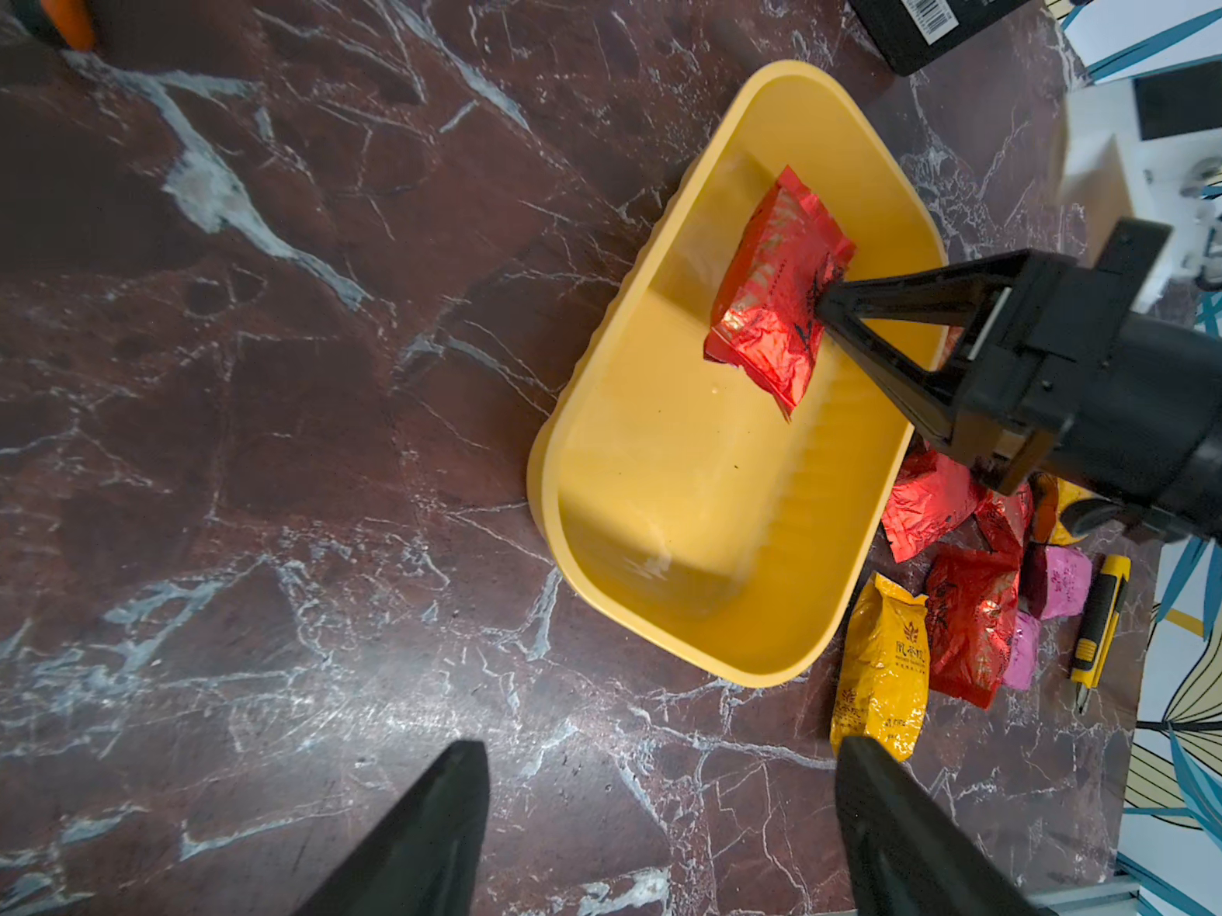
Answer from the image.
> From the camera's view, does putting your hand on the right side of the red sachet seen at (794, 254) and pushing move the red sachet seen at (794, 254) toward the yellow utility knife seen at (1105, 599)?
no
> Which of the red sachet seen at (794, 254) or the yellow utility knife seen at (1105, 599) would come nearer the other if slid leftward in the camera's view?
the yellow utility knife
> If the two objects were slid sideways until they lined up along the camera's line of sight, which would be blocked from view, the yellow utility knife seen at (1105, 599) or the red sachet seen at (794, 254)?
the yellow utility knife
